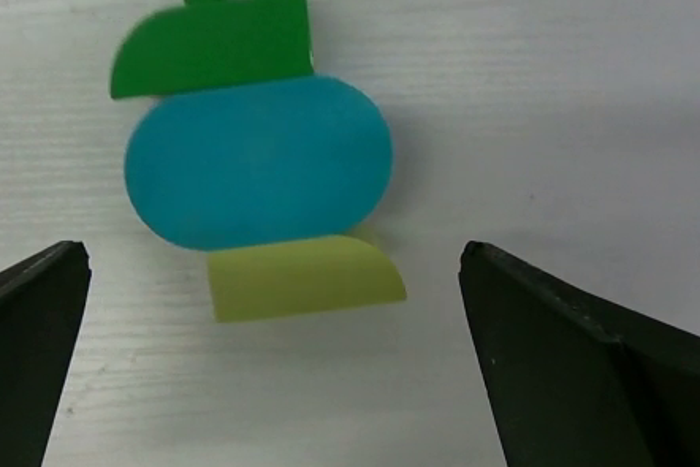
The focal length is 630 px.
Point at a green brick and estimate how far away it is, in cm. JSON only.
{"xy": [217, 45], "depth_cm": 14.0}
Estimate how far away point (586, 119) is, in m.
0.17
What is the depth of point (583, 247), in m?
0.18
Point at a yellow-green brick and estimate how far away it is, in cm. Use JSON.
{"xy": [304, 277], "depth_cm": 15.0}
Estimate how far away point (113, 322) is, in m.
0.19
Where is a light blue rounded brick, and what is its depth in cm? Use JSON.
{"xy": [257, 162], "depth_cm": 14.4}
